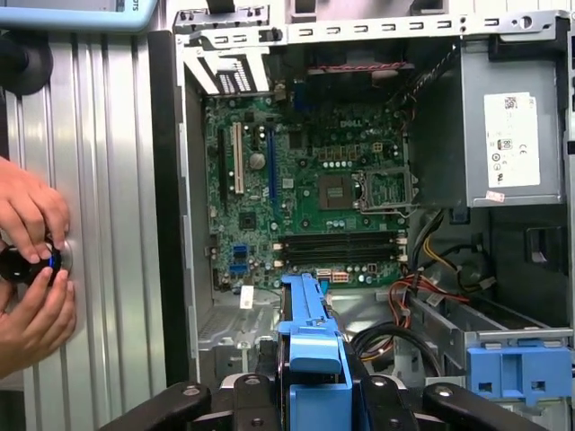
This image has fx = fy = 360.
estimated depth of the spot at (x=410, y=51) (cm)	30
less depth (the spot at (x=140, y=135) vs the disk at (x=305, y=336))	disk at (x=305, y=336)
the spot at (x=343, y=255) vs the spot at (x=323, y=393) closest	spot at (x=323, y=393)
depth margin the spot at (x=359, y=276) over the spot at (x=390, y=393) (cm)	33
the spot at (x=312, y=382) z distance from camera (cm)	12
